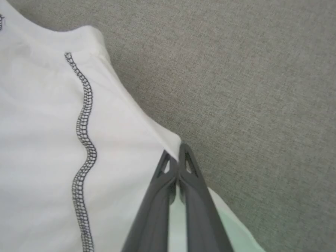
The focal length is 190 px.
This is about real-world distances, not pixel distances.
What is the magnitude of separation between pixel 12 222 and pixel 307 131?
0.227m

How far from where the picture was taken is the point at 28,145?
0.485ft

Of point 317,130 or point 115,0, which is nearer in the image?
point 317,130

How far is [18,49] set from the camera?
6.60 inches

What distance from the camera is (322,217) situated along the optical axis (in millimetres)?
111

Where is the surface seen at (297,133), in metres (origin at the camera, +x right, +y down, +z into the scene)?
(0.092, 0.005, 0.125)

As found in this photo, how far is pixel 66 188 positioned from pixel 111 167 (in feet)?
0.120

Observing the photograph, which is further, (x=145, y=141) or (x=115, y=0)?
(x=115, y=0)

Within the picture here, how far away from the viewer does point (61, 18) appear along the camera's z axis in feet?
0.577

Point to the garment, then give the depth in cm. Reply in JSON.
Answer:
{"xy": [32, 141], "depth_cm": 14.8}

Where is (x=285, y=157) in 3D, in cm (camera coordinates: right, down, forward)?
(8.1, 2.2, 12.2)

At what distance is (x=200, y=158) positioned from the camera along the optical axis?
128 millimetres

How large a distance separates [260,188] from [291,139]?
41mm

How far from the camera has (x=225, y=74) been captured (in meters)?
0.142

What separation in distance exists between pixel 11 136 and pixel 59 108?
44 mm

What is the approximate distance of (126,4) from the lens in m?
0.172

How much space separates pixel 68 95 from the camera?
152mm
